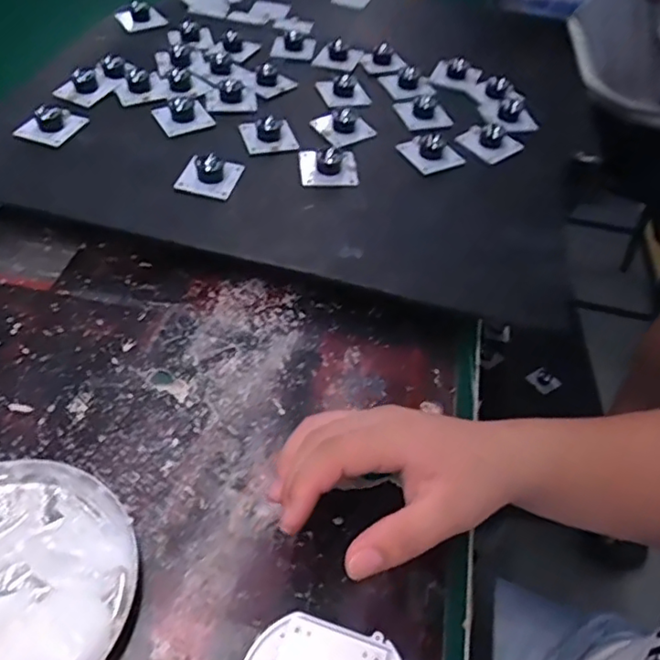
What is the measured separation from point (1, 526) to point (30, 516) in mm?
14

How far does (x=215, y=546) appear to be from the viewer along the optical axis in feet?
1.023

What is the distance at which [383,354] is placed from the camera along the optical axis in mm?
409

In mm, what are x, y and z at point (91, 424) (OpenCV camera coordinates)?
(-140, 56, 357)

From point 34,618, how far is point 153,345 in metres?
0.177

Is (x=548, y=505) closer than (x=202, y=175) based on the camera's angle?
Yes

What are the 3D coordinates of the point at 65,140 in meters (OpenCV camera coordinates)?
(-0.217, -0.156, 0.498)

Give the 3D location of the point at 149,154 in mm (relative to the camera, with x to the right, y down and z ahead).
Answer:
(-145, -140, 488)

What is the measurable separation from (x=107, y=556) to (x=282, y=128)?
37.1 centimetres

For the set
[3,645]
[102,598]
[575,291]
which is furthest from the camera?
[575,291]

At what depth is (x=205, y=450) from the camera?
35.2cm

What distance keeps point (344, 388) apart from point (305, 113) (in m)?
0.302

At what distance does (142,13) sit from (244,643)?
620 millimetres

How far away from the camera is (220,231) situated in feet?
1.433

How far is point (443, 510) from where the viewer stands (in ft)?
0.900

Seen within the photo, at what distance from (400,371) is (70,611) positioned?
0.228m

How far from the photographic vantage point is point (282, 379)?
0.389 metres

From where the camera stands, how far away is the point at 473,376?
40.7 cm

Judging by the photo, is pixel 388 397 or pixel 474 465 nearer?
pixel 474 465

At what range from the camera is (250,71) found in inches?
22.73

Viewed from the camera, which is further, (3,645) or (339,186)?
(339,186)

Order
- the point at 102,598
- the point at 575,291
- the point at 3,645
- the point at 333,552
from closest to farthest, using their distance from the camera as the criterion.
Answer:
the point at 3,645 < the point at 102,598 < the point at 333,552 < the point at 575,291

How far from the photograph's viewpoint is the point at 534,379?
0.979 metres
